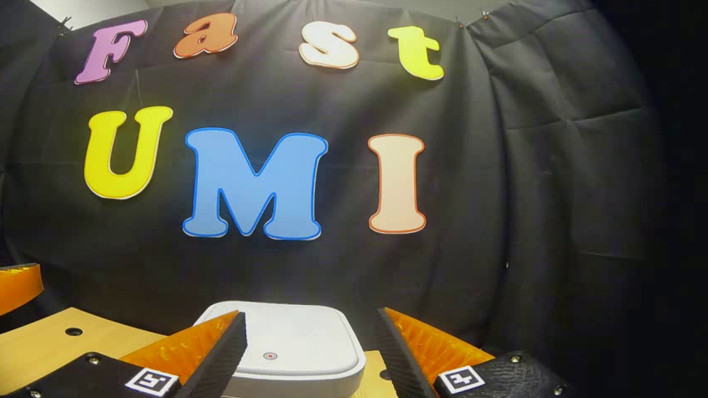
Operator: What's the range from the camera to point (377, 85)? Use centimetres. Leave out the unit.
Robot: 68.7
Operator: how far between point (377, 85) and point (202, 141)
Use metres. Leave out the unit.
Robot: 0.488
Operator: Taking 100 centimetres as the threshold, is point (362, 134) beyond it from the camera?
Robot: no
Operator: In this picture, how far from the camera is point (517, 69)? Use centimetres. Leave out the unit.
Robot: 68.6
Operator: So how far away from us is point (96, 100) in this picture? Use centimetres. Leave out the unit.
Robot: 42.7
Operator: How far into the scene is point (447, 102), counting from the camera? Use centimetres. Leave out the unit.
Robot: 74.7
